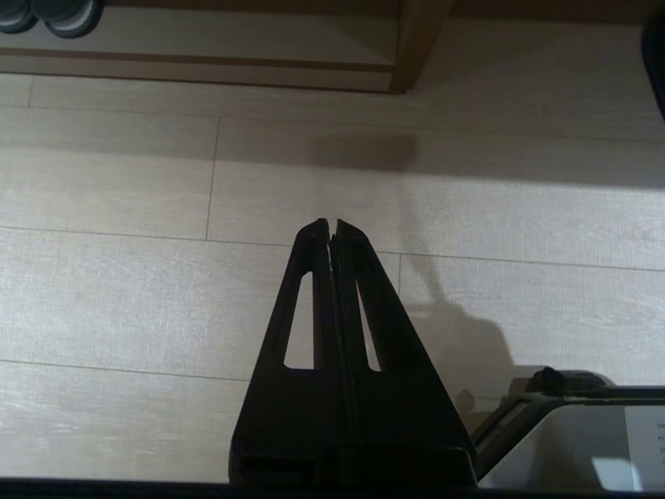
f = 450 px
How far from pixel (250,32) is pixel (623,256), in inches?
about 24.6 in
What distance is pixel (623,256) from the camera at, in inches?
about 27.1 in
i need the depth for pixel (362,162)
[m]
about 0.689 m
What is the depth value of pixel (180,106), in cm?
about 68.5 cm
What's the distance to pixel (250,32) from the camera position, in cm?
about 63.1 cm
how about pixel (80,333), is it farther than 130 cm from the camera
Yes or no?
no
